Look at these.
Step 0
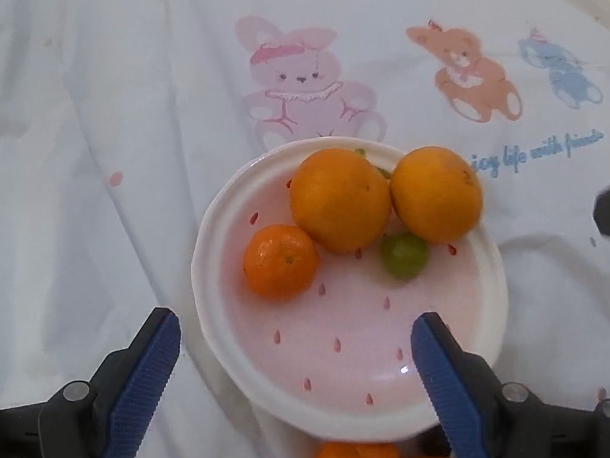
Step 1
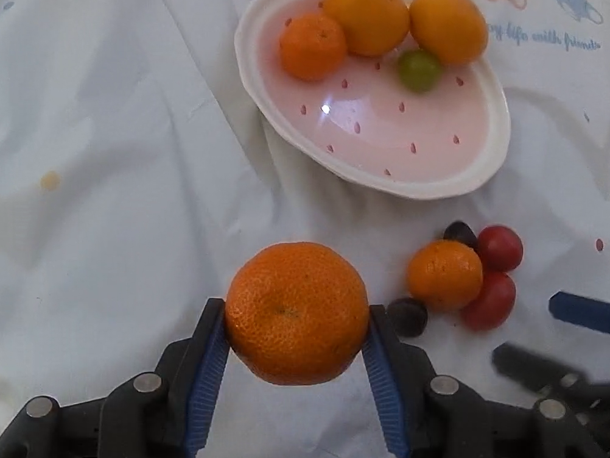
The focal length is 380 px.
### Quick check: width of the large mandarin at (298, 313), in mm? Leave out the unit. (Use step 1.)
43

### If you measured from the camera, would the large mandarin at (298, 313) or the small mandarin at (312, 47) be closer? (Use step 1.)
large mandarin

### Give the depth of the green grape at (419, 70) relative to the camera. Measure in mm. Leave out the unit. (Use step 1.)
239

